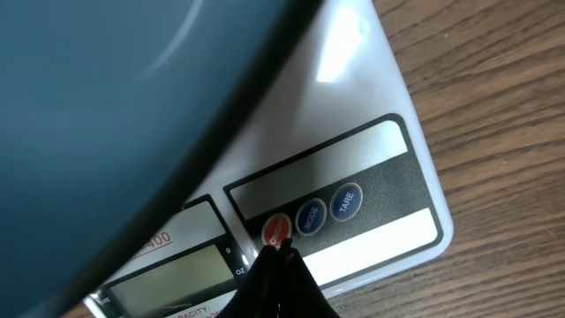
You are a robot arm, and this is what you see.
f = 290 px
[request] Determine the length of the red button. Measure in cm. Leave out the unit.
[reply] 1.4
